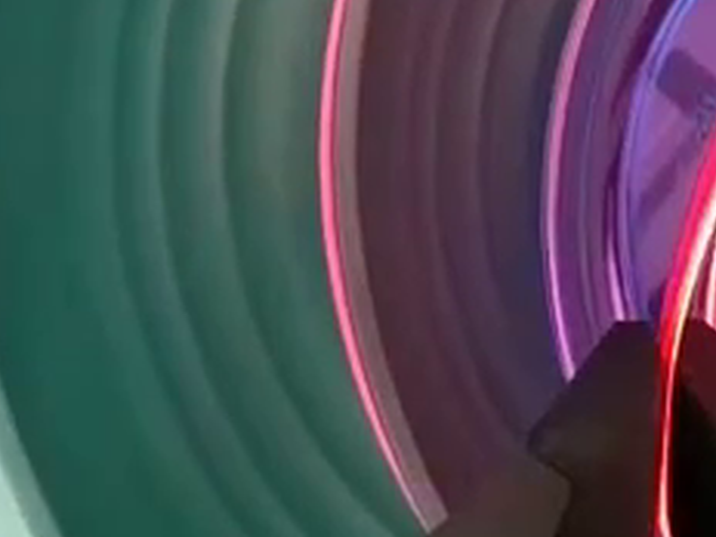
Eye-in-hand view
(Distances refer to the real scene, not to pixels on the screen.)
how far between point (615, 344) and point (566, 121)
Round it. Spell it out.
five centimetres

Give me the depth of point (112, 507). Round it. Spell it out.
twelve centimetres

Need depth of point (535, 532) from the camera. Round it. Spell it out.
six centimetres

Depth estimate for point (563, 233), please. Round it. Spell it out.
fourteen centimetres

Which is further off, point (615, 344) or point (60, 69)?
point (60, 69)

